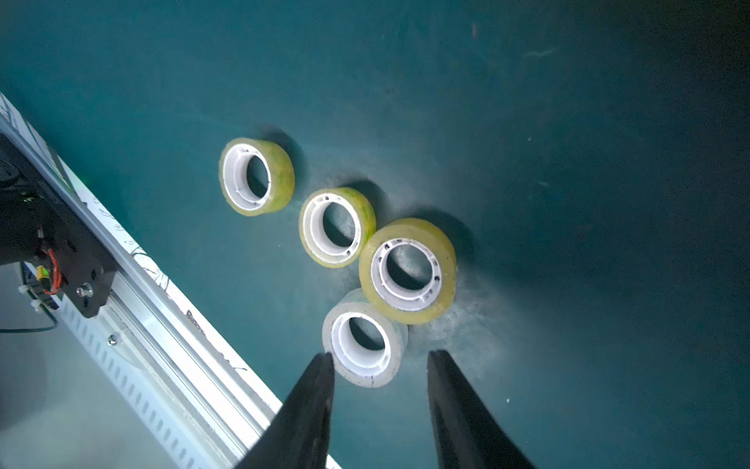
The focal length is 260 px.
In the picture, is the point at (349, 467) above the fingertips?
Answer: No
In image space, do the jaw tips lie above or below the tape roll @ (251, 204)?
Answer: Below
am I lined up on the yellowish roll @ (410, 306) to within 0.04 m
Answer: Yes
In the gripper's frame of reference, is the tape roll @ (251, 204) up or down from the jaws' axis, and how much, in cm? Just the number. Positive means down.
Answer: -2.9
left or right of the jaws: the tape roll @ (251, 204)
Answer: left
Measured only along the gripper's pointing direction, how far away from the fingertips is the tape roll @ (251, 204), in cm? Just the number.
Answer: 8.5
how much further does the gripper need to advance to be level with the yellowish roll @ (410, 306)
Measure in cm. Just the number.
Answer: 4.1
